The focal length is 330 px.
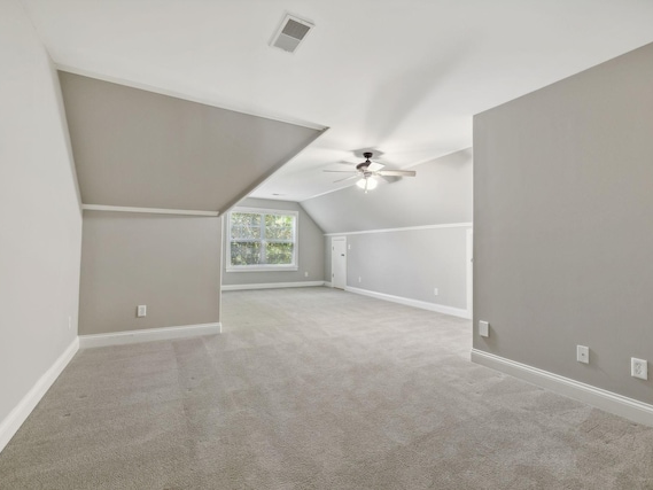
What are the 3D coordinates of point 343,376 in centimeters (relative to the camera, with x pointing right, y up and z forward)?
(16, -118, 291)

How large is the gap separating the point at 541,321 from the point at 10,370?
3.74 m

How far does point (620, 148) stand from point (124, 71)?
3.67 m

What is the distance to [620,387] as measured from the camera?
2247 mm

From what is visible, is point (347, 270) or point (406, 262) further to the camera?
point (347, 270)

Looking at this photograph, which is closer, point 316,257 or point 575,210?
point 575,210

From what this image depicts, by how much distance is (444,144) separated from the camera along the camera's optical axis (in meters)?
4.20

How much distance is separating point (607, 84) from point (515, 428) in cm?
249

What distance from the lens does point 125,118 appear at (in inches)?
113

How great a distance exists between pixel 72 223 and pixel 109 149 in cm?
86

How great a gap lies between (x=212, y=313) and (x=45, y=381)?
1.95 meters

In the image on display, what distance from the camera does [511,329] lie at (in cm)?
295

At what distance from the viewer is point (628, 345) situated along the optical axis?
221 cm

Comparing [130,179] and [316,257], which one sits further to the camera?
[316,257]

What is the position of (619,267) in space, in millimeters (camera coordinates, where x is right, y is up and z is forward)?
(2074, -163, 2261)

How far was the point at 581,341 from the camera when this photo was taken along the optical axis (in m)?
2.46

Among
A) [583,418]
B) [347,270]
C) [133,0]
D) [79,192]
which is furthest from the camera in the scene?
[347,270]

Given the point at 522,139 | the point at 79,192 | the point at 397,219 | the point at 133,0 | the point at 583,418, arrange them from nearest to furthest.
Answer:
the point at 133,0 < the point at 583,418 < the point at 522,139 < the point at 79,192 < the point at 397,219

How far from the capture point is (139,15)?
1901 millimetres

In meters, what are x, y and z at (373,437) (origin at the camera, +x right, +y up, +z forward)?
(0.28, -1.15, 1.95)

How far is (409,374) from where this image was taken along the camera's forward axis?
116 inches

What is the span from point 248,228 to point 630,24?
8190mm

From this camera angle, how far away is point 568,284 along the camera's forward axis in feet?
8.32
